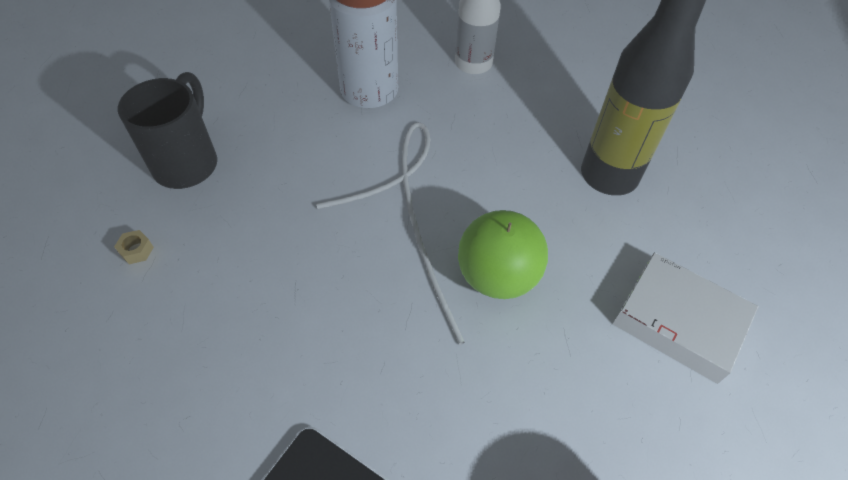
the box at pixel (687, 318) depth (centimeters): 48.9
the nut at pixel (131, 241) distance from lens (centimeters): 54.4
the mug at pixel (173, 142) camera range (centimeters): 53.7
range to the surface at (479, 40) (centimeters): 65.0
